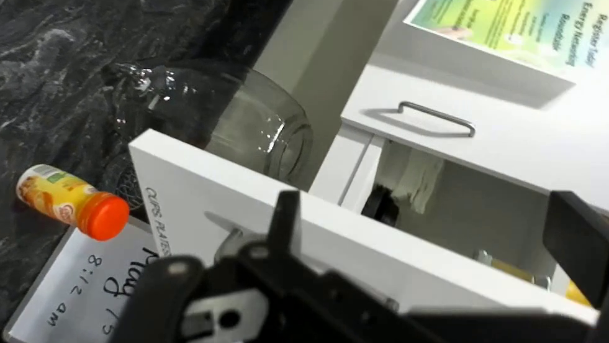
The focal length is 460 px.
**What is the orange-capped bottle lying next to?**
It is lying next to a white board with handwriting on it.

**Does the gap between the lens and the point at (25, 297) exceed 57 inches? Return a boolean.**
false

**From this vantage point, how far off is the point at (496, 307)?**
8.3 inches

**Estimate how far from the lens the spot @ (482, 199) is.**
28.3 inches

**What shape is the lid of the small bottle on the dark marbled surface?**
Round, like a short cylinder

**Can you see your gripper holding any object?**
No, nothing visible

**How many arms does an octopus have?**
An octopus has eight arms.

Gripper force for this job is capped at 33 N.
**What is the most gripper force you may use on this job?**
You may use at most 33 N of gripper force.

